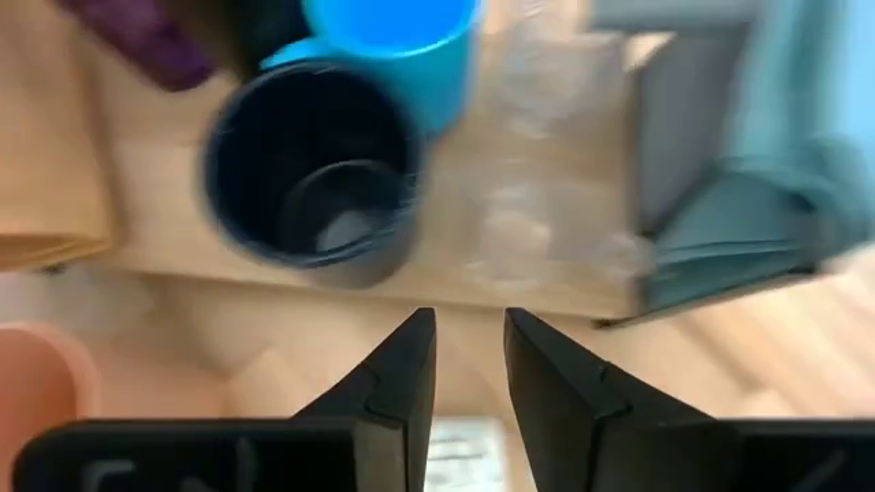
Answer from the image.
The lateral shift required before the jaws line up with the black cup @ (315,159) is 8 cm to the left.
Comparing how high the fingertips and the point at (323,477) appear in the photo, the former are higher.
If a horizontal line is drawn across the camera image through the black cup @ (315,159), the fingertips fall below it.
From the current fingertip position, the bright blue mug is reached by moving 2 cm to the left, 8 cm up and 15 cm forward.
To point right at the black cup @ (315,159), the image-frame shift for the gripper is up.
